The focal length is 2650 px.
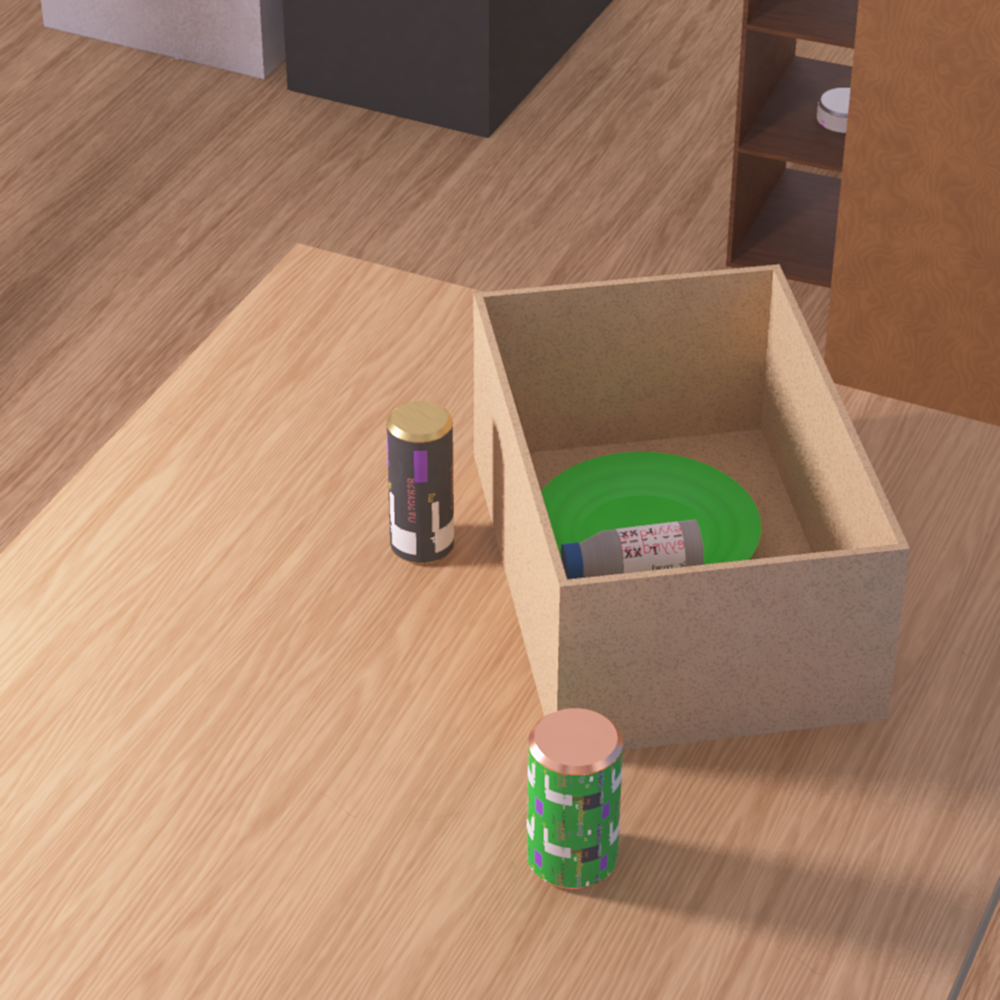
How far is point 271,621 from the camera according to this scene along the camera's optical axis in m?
2.127

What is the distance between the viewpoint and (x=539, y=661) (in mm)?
2036

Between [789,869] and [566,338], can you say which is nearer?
[789,869]

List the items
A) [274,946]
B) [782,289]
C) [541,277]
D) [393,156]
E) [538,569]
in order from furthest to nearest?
[393,156] → [541,277] → [782,289] → [538,569] → [274,946]

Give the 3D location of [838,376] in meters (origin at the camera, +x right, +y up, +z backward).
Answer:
(0.472, 0.172, -3.701)

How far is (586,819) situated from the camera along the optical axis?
1852 millimetres

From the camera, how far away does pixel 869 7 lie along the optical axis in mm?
3349

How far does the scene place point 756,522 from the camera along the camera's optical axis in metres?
2.193

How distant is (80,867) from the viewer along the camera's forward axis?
191.5 cm

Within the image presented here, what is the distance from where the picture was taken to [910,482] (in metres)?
2.271

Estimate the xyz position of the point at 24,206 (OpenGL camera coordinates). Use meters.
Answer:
(-0.751, 0.464, -4.191)

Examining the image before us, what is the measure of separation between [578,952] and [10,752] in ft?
1.541

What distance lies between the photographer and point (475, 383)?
2.240 metres

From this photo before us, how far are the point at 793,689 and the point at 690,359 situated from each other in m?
0.376

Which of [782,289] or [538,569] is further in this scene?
[782,289]

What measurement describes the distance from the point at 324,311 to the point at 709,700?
66.0cm

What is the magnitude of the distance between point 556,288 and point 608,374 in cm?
10.3
